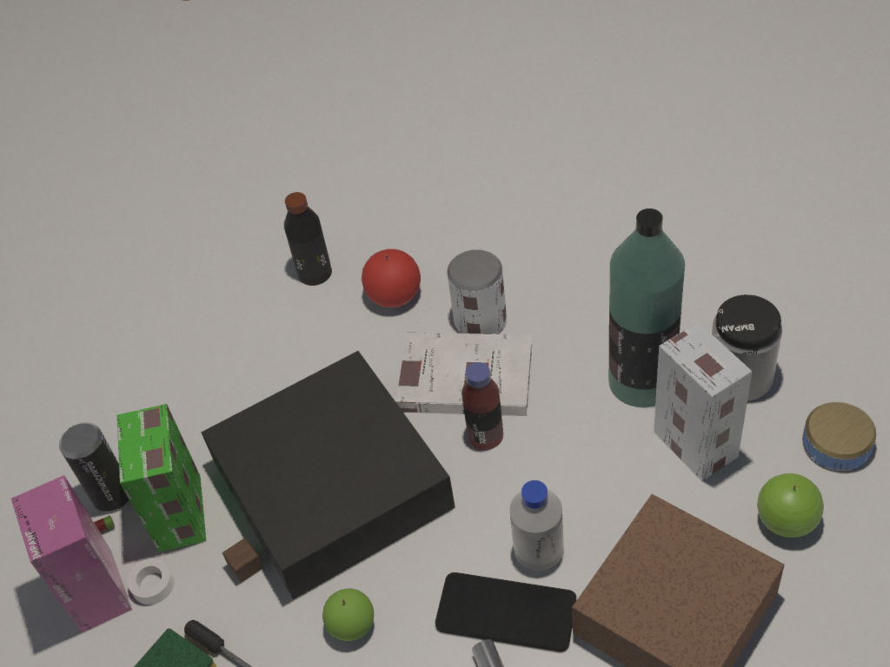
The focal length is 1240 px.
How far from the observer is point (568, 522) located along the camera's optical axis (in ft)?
5.008

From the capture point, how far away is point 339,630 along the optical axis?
1.421 metres

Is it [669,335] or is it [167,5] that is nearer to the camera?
[669,335]

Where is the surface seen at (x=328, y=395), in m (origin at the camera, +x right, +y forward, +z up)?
(-0.149, 1.591, -0.080)

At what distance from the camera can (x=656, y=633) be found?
1.352 meters

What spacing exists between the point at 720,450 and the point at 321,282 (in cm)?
63.3

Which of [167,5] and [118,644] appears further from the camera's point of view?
[167,5]

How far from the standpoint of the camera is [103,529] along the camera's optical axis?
1.572 m

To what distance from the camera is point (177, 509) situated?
4.896ft

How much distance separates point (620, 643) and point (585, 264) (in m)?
0.607

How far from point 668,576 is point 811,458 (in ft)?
0.921

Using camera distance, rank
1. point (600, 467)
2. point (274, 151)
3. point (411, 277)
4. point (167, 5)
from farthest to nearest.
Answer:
point (167, 5), point (274, 151), point (411, 277), point (600, 467)

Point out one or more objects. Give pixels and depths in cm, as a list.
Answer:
- bottle [481, 407]: 153.0 cm

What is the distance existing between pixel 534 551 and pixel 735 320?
0.383 m

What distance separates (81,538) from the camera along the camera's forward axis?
136.9 centimetres

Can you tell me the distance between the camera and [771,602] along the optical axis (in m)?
1.431

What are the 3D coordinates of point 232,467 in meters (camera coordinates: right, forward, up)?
(-0.263, 1.535, -0.166)

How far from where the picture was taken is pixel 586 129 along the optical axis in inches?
77.27
